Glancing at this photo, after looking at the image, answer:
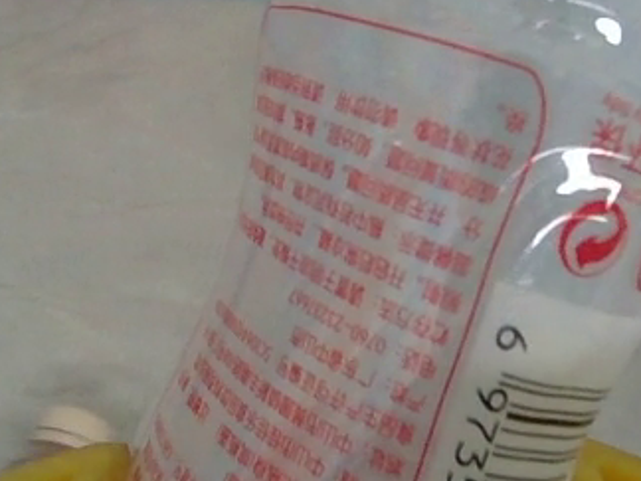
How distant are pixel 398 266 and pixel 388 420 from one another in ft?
0.043

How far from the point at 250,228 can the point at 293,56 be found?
0.017m

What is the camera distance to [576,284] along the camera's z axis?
2.58 inches

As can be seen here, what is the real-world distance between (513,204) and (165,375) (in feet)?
1.136

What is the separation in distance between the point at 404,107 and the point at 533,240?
0.016m

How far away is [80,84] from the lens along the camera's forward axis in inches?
17.39

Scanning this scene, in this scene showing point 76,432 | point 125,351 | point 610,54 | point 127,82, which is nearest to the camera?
point 610,54

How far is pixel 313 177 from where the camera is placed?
7.1 centimetres

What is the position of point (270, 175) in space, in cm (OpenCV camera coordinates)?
(-0.5, -0.6, 7.5)

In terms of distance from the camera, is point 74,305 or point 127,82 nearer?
point 74,305

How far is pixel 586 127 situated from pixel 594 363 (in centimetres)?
2.1

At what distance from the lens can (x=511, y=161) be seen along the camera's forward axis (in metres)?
0.064

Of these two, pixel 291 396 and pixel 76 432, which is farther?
pixel 76 432

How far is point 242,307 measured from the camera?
0.246 ft

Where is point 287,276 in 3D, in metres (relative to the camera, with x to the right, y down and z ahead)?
(-0.003, 0.003, 0.072)

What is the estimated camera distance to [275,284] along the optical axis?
7.3cm

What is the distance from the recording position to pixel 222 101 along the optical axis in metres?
0.452

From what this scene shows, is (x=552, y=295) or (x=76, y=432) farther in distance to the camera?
(x=76, y=432)

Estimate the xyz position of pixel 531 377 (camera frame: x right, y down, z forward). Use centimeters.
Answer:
(1.8, 1.2, 6.7)

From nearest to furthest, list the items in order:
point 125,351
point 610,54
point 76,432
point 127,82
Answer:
point 610,54 → point 76,432 → point 125,351 → point 127,82

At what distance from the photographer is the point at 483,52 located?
2.55 inches

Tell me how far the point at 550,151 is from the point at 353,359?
0.024m

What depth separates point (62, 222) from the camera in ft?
1.347
